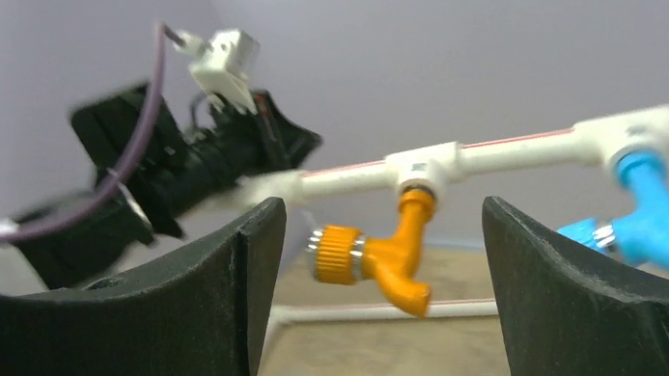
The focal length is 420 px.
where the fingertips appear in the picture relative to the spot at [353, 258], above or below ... above
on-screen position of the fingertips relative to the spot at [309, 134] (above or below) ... below
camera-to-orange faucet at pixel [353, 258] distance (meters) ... 0.260
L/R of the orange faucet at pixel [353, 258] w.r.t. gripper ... left
